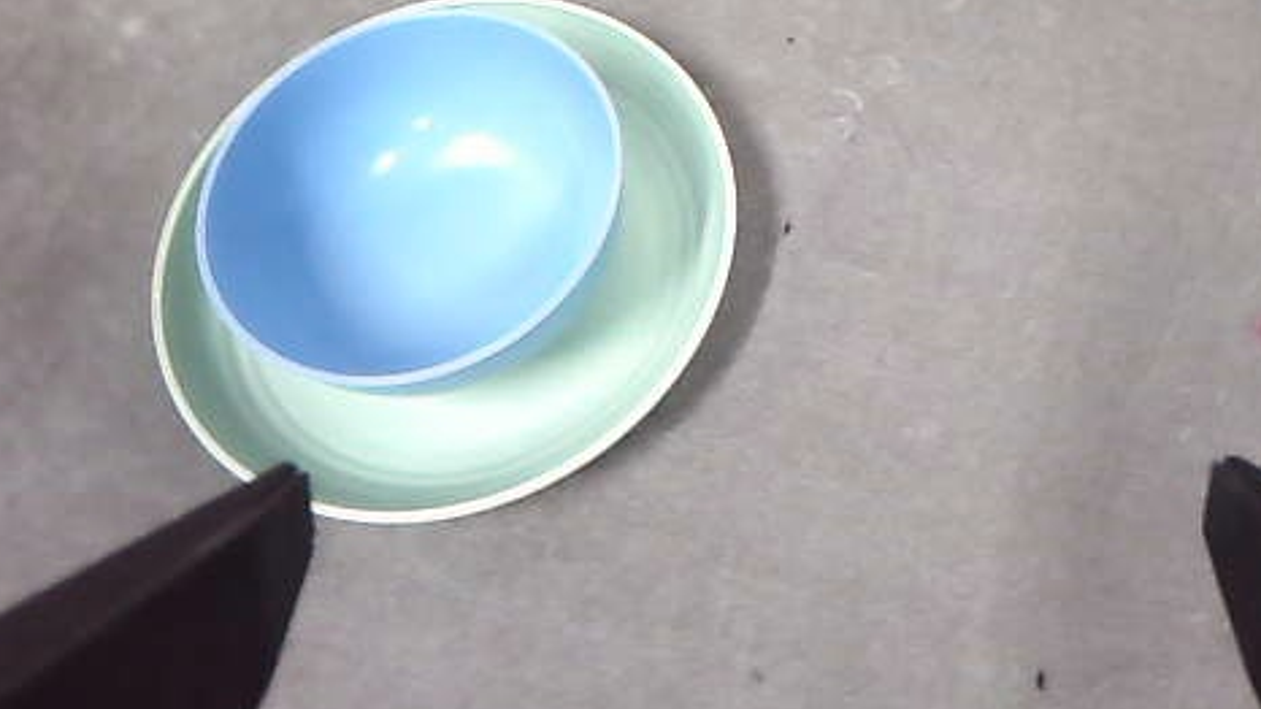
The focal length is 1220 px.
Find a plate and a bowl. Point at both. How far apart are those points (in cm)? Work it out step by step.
Plate: at (658, 293), depth ≈ 42.3 cm
Bowl: at (415, 193), depth ≈ 45.1 cm
Difference across the image ≈ 9.9 cm
Depth difference = 45.1 − 42.3 = 2.8 cm
Straight-line distance = √(difference across the image² + depth difference²) = √(9.9² + 2.8²) = 10.3 cm
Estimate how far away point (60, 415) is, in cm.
42.0
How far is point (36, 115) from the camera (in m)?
0.485
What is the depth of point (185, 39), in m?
0.499
